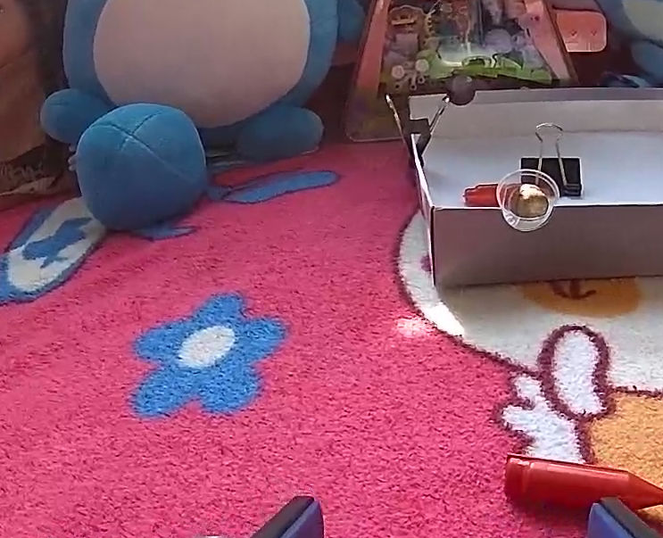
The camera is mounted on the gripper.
Input: Can you tell how far the black binder clip at (559, 170) is from the camera in centimetres? Answer in JSON.
Output: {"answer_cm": 34.6}
Input: Depth estimate for the red crayon at (575, 482), please. Use centimetres. Answer in JSON.
Output: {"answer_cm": 15.7}
Input: How long would a straight line from the red crayon at (575, 482) to the black binder clip at (559, 170) be in centimetres? Answer in JSON.
Output: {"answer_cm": 22.7}
Input: Estimate the distance between the camera and the point at (645, 388). Use centimetres. Answer in JSON.
Output: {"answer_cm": 19.9}
Input: From the camera's point of view, which is nearer: the point at (149, 533) or the point at (466, 406)? Answer in JSON.
Output: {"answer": "point at (149, 533)"}
